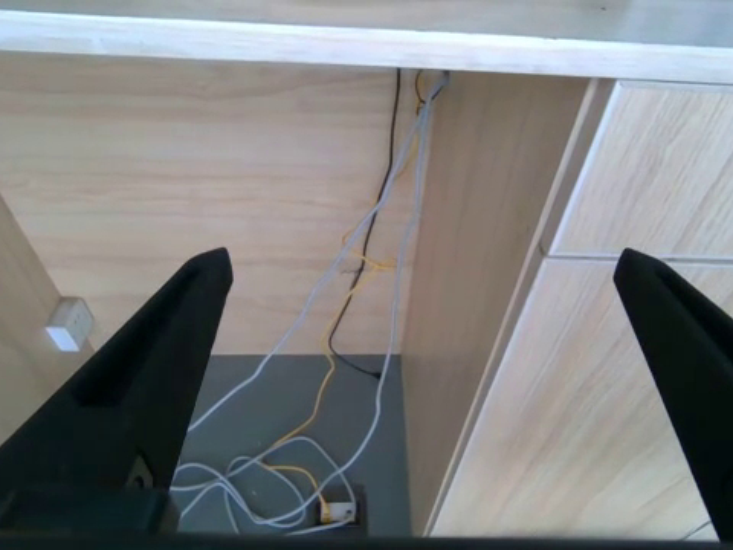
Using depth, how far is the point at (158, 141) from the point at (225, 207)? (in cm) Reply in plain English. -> distance from the point at (158, 141) to the point at (225, 207) is roughly 15.4 cm
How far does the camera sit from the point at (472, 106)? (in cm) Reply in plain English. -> The depth of the point at (472, 106) is 55.2 cm.
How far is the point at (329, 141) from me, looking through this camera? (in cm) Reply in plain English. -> Seen from the camera, the point at (329, 141) lies at a depth of 82.9 cm.
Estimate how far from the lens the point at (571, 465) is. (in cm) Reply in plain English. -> The picture puts the point at (571, 465) at a depth of 61.0 cm.
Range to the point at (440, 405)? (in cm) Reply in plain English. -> From where the picture was taken, the point at (440, 405) is about 71.5 cm away.
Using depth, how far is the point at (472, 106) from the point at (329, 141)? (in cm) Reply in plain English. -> The actual distance between the point at (472, 106) and the point at (329, 141) is close to 32.9 cm.
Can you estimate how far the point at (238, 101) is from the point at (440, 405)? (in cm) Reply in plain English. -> From the point at (440, 405) to the point at (238, 101) it is 54.9 cm.
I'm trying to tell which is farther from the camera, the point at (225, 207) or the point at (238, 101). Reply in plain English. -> Of the point at (225, 207) and the point at (238, 101), the one sitting further away is the point at (225, 207).
